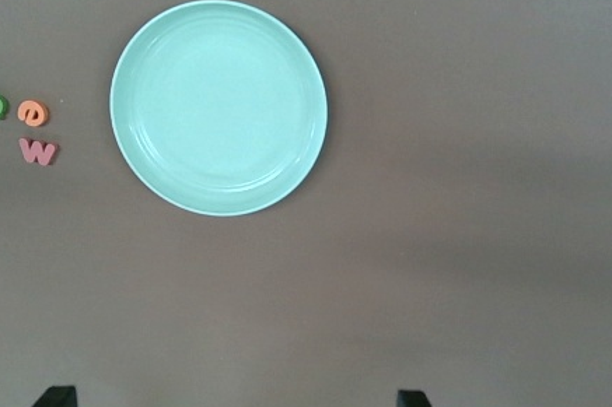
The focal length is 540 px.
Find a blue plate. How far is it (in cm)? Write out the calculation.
Location: (220, 104)
Edges: (111, 107), (325, 107)
Size in pixels = 325 - 111 = 214 px
True size ≈ 19.6 cm
Distance = focal length * true size / size in pixels = 540 * 19.6 / 214 = 49.5 cm
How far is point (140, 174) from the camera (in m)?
0.520
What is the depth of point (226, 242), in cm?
56.9
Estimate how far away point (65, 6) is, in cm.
49.1
